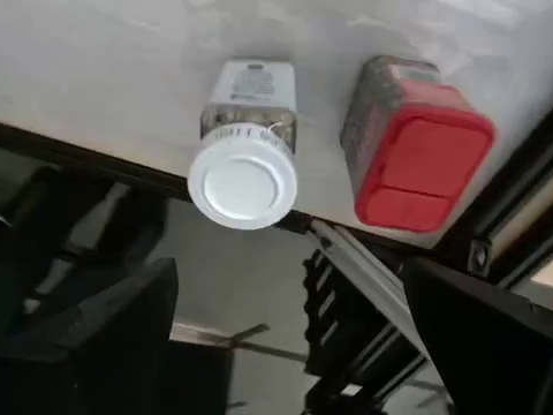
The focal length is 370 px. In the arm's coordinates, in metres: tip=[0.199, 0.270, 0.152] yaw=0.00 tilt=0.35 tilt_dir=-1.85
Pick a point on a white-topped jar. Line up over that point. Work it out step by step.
White-topped jar: at (247, 173)
Going straight down, the gripper lands at: (299, 169)
Offset right in the image ≈ -0.021 m
Offset up in the image ≈ -0.001 m
Image right, in the arm's axes = (cos(yaw), sin(yaw)) = (cos(0.00), sin(0.00)) = (1.000, 0.000)
Image up, in the arm's axes = (-sin(yaw), cos(yaw)) = (0.000, 1.000)
Move = offset right × image right + offset up × image up = -0.021 × (1.000, 0.000) + (-0.001) × (0.000, 1.000) = (-0.021, -0.001) m
Target = tip + move = (0.199, 0.270) + (-0.021, -0.001) = (0.178, 0.269) m
Distance to move = √((-0.021)² + (-0.001)²) = 0.021 m
Already lined up (within 0.02 m)? 0.021 ≥ 0.02, so no
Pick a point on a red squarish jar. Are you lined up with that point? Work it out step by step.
Red squarish jar: at (414, 156)
Going straight down, the gripper lands at: (299, 169)
Offset right in the image ≈ 0.051 m
Offset up in the image ≈ -0.005 m (measured parallel to the ground, though from here the point appears above the landing spot)
Image right, in the arm's axes = (cos(yaw), sin(yaw)) = (cos(0.00), sin(0.00)) = (1.000, 0.000)
Image up, in the arm's axes = (-sin(yaw), cos(yaw)) = (0.000, 1.000)
Move = offset right × image right + offset up × image up = 0.051 × (1.000, 0.000) + (-0.005) × (0.000, 1.000) = (0.051, -0.005) m
Target = tip + move = (0.199, 0.270) + (0.051, -0.005) = (0.250, 0.265) m
Distance to move = √(0.051² + (-0.005)²) = 0.051 m
Lined up (within 0.02 m)? 0.051 ≥ 0.02, so no
